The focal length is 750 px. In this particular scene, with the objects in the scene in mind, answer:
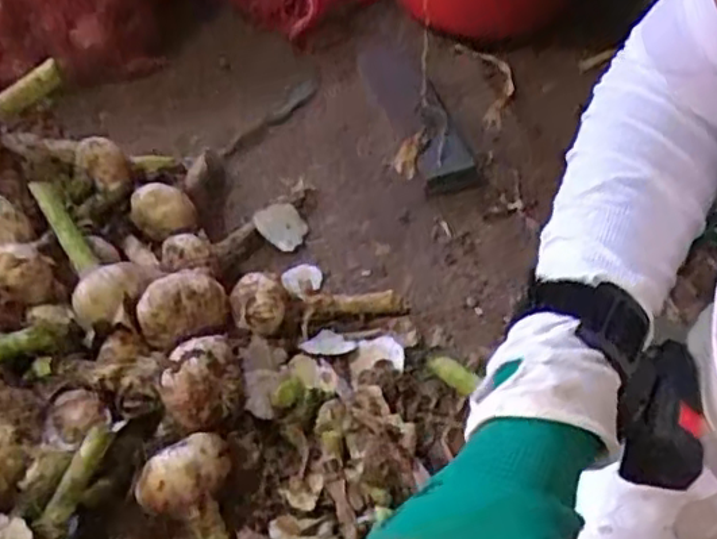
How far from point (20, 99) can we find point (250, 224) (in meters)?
0.218

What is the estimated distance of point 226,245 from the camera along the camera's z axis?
0.671 m

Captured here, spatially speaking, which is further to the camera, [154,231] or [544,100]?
[544,100]

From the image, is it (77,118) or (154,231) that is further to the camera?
(77,118)

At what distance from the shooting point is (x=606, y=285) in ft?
1.026

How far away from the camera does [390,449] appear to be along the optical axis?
1.668 feet

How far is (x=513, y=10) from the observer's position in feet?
2.710

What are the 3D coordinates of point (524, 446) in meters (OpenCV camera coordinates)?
(0.062, 0.066, 0.273)

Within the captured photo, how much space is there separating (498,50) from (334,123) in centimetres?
21.7

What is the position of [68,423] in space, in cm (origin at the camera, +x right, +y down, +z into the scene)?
(-20.0, 10.7, 52.6)

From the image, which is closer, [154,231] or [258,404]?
[258,404]

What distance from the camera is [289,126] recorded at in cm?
78.8

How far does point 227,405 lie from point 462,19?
50.0 centimetres

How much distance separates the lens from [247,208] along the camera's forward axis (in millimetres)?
708

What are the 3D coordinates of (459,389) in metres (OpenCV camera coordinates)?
(0.080, 0.094, 0.577)

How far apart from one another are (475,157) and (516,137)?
0.061 metres

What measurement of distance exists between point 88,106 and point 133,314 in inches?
12.80

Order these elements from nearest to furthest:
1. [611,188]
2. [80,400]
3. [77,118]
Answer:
[611,188] < [80,400] < [77,118]

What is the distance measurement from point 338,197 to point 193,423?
29.3cm

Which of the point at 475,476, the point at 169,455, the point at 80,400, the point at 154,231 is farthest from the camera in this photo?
the point at 154,231

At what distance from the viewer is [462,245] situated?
685 mm

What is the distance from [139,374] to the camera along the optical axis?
53.0 centimetres

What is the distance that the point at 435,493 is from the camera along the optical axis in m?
0.273
